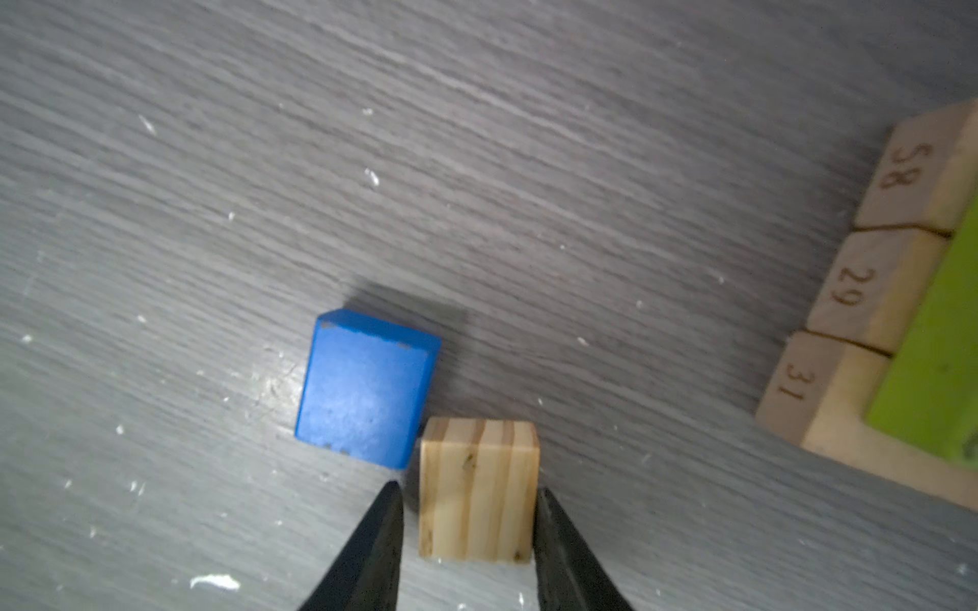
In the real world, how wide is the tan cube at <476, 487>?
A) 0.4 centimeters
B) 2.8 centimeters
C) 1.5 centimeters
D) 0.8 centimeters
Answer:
B) 2.8 centimeters
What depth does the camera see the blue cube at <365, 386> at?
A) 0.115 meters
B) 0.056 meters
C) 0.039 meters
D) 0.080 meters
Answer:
D) 0.080 meters
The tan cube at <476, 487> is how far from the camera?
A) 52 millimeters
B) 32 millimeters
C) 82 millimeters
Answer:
C) 82 millimeters
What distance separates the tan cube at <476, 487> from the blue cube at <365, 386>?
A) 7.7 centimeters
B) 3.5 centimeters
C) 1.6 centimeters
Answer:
B) 3.5 centimeters
